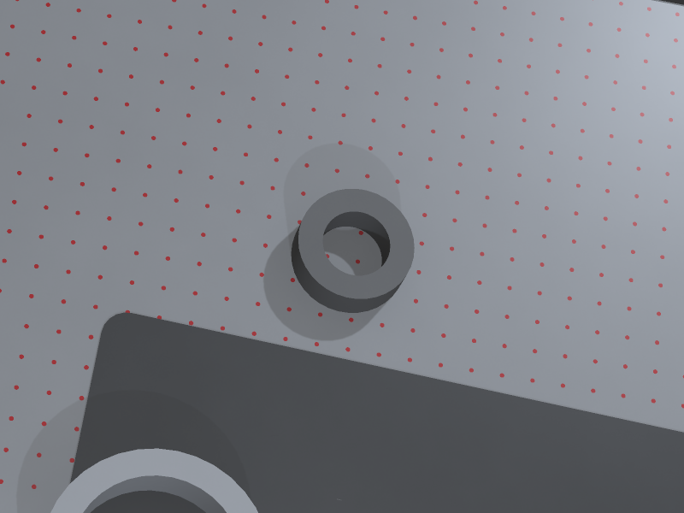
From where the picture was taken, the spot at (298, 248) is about 115.8 cm away.
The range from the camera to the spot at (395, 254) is 116.6 cm.
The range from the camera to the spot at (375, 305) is 117.1 cm.
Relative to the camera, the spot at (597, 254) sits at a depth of 120.8 cm.
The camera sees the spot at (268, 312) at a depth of 116.4 cm.
